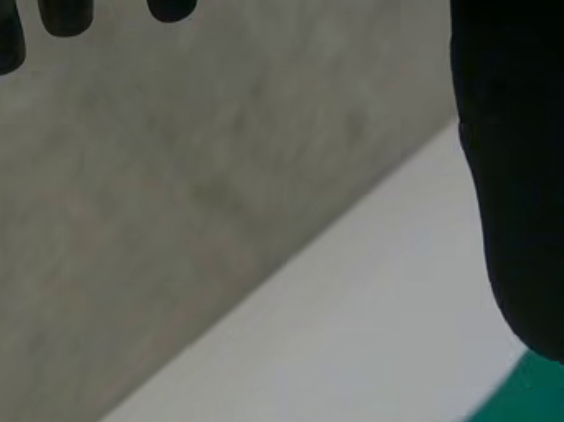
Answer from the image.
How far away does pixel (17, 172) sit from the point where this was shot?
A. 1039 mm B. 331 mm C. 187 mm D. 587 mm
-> D
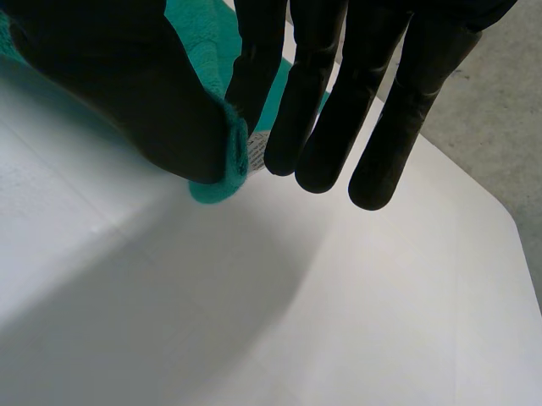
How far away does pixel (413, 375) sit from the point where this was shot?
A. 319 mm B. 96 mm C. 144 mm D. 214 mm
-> D
